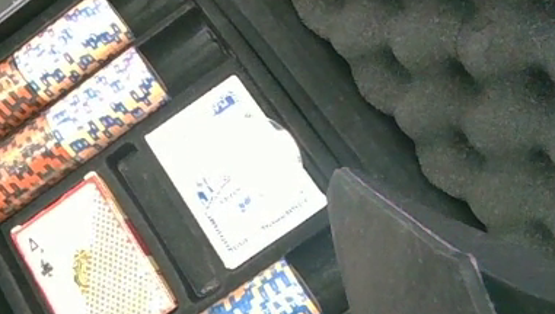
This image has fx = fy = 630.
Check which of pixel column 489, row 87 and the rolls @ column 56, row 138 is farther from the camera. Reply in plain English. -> The rolls @ column 56, row 138 is more distant.
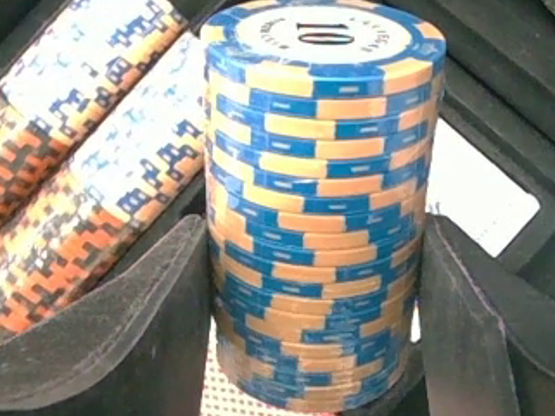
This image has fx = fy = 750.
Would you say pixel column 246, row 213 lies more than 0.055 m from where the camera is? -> yes
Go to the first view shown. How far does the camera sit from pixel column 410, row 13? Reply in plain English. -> Looks like 0.297 m.
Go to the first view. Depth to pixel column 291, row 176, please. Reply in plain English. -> Roughly 0.355 m.
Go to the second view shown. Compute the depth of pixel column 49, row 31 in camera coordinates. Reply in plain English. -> Pixel column 49, row 31 sits about 0.286 m away.
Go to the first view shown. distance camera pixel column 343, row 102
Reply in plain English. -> Roughly 0.324 m.
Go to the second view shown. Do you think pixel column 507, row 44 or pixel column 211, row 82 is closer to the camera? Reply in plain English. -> The closer one is pixel column 211, row 82.
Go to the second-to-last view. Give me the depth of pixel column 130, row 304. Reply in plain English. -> It's about 0.354 m away.
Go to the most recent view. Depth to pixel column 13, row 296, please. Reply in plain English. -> About 0.278 m from the camera.
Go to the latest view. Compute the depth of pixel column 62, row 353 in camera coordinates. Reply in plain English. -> Depth: 0.085 m.
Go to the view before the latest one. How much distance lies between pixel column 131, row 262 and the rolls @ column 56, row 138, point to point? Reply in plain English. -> approx 0.083 m
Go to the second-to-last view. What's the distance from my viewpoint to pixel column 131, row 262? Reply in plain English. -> It's about 0.357 m away.
